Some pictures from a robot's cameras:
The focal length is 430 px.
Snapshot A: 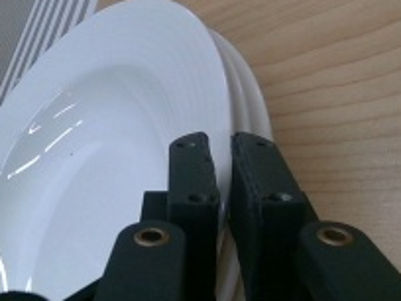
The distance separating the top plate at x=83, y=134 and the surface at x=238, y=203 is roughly 0.152 m.
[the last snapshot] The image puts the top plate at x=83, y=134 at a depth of 0.223 m.
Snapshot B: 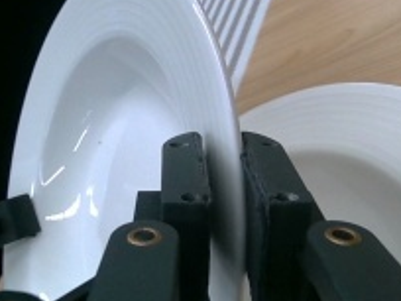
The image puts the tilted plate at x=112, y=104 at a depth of 0.212 m.
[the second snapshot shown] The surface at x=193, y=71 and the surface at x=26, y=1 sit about 0.999 m from each other.
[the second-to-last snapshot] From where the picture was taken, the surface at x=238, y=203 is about 0.089 m away.
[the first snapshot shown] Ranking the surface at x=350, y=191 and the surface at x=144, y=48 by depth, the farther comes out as the surface at x=144, y=48.
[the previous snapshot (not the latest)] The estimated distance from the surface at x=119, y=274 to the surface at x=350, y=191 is 0.106 m.
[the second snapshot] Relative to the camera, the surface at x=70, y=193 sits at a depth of 0.232 m.
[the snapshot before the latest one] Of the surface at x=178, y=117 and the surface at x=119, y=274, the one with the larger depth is the surface at x=178, y=117.
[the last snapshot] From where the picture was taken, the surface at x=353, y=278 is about 0.063 m away.
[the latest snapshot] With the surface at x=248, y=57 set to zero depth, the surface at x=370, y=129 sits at -0.198 m.
